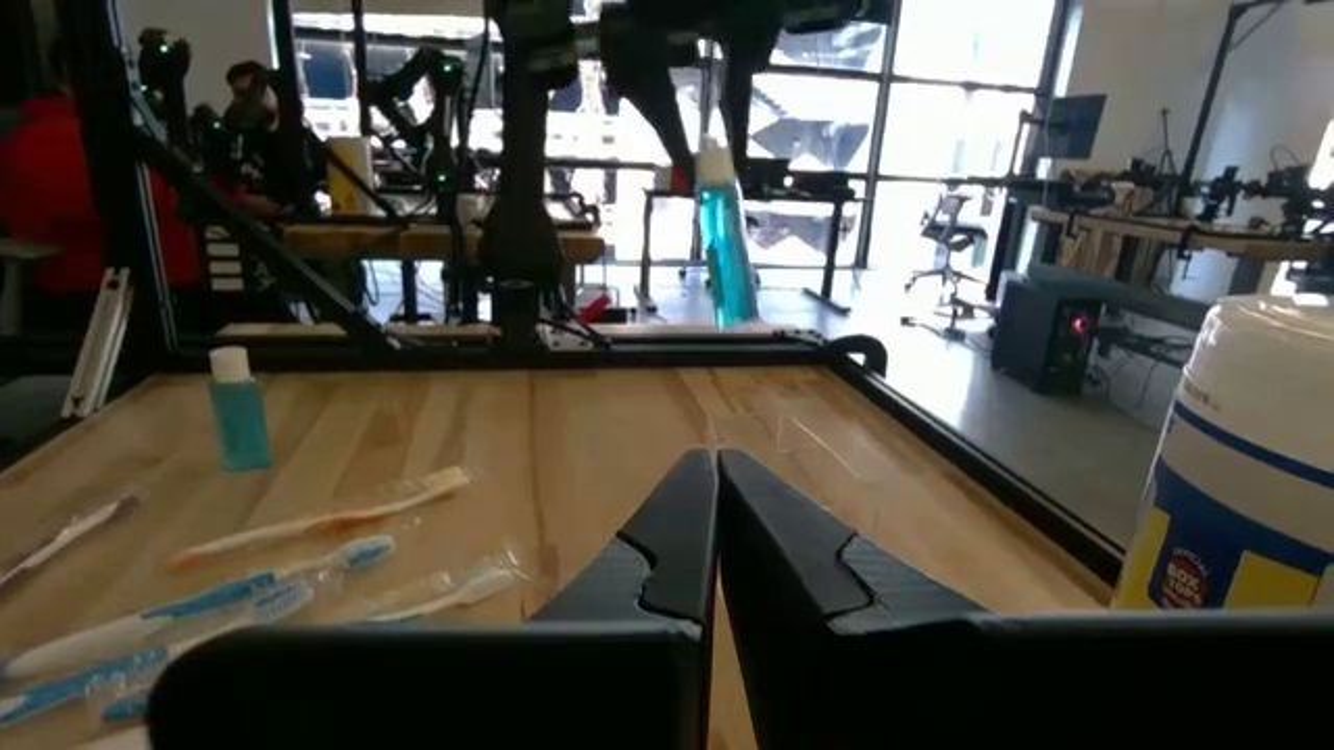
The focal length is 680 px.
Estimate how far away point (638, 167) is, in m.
4.26
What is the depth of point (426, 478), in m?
0.49
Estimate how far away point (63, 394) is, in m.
0.60
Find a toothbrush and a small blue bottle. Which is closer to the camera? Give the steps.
Toothbrush: pixel (117, 634), depth ≈ 32.2 cm
Small blue bottle: pixel (234, 388), depth ≈ 47.3 cm
Compare the depths: 32.2 < 47.3
Answer: toothbrush
